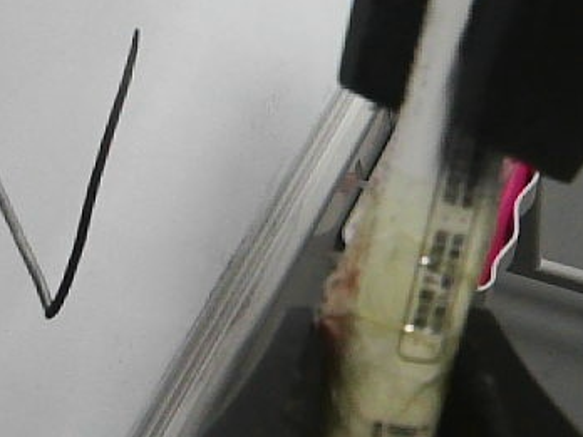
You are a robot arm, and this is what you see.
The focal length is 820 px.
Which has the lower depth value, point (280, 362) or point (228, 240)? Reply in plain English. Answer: Point (280, 362) sits closer.
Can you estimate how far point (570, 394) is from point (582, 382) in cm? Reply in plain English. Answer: Just about 2 cm.
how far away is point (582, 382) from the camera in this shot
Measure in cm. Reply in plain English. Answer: Somewhere near 105 cm.
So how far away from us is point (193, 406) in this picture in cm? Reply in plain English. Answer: 25 cm, roughly.
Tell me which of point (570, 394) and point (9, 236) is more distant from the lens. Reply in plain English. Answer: That's point (570, 394).
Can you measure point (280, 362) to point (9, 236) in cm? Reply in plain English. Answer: Estimated: 15 cm.
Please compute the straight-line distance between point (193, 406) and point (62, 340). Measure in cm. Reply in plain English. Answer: Roughly 4 cm in a straight line.
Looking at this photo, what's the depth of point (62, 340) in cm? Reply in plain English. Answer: That's 23 cm.
